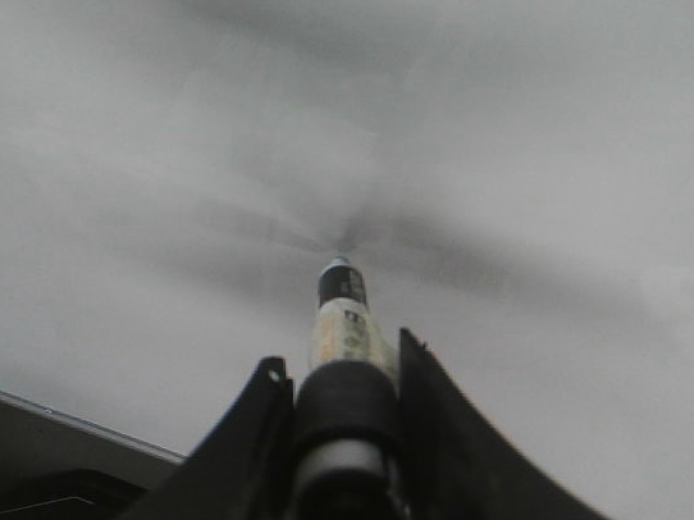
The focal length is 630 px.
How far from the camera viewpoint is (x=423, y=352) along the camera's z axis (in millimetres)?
116

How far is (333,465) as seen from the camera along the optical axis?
84 mm

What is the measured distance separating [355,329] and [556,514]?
7.3 cm

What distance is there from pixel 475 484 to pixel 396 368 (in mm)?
53

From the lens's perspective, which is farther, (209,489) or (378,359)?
(378,359)

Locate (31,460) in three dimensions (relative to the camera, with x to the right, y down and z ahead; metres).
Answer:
(-0.459, 0.291, 0.933)

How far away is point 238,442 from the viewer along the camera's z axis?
86 mm

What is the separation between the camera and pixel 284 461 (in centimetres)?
8.0

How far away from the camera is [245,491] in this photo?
0.074 meters

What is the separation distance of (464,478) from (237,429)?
0.031m

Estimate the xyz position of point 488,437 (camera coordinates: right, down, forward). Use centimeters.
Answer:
(1.9, 2.4, 8.7)

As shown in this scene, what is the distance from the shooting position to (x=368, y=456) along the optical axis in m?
0.085

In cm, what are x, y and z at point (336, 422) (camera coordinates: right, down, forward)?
(-0.2, 2.3, 9.0)

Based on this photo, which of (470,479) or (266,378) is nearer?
(470,479)

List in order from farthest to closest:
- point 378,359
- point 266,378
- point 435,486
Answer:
point 378,359 > point 266,378 > point 435,486

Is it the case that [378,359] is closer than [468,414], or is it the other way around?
[468,414]

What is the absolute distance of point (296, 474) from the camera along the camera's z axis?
0.077 metres

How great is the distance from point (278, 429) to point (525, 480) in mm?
34

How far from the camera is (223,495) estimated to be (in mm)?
73

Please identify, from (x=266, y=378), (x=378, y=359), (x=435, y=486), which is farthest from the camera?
(x=378, y=359)

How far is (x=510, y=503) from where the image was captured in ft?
0.238
